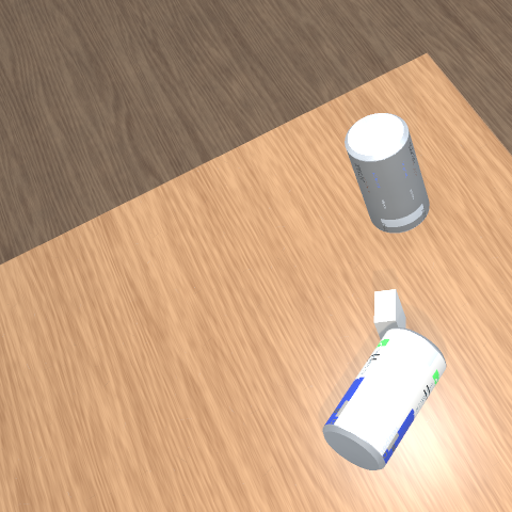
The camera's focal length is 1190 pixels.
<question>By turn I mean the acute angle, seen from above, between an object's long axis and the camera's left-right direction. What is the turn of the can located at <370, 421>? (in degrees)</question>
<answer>55°.</answer>
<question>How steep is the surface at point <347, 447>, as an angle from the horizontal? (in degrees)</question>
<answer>90°.</answer>
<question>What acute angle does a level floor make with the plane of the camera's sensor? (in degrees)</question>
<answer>43°.</answer>
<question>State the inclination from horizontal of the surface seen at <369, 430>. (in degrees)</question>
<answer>34°.</answer>
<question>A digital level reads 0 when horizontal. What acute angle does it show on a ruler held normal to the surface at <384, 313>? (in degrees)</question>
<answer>90°.</answer>
